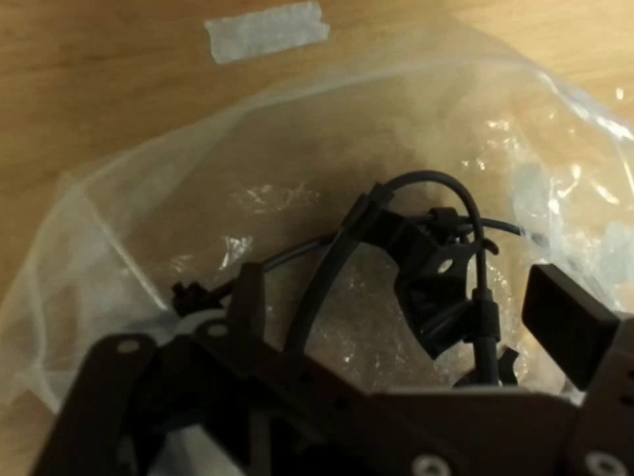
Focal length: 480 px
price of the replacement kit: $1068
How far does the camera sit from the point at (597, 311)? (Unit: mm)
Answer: 128 millimetres
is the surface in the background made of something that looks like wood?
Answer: yes, it looks like wood
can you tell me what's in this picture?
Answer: a clear plastic bag on a wooden surface with black cables and black plastic parts over or in it, with dark gripper parts along the bottom edge.
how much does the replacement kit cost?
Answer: $1068
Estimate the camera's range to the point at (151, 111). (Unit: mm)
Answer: 164 millimetres
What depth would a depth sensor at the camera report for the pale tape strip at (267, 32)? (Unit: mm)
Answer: 175 millimetres
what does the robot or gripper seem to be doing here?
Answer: maybe handling bagged cables and parts
